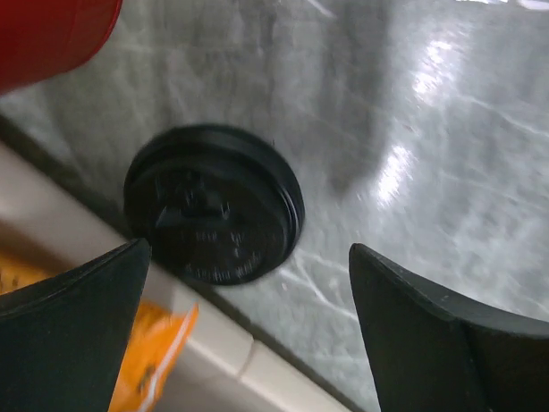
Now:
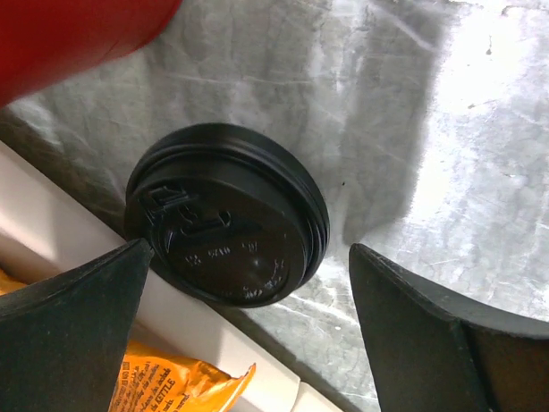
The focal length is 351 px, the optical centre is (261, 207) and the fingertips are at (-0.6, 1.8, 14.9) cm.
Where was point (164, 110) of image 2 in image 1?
[111, 79]
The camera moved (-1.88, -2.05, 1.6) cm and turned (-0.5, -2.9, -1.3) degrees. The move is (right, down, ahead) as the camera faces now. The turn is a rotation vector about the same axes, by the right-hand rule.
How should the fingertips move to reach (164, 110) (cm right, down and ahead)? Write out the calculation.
Same point in image 1: (111, 79)
Lens distortion: small
With the camera's turn undone = (111, 79) rotated by (0.5, 2.9, 1.3) degrees = (134, 75)
Shift in y = 75 - 110 = -35 px
Pixels from centre = 75 - 207 = -132 px
Depth = (focal length · move down - pixels from centre · move ahead) / shift = (351 · (-2.05) - (-132) · 1.6) / (-35) = (-719.55 - (-211.2)) / (-35) = -508.35 / (-35) = 14.5 cm
Right of the camera = (x - centre x) · depth / focal length = (164 - 261) · 14.5 / 351 = -4.0 cm
Down from the camera = (y - centre y) · depth / focal length = (110 - 207) · 14.5 / 351 = -4.0 cm
Offset = (right, down, depth) - fingertips = (-4.0, -4.0, 14.5) - (-0.6, 1.8, 14.9) = (-3.4, -5.8, -0.4) cm
Between the fingers? no
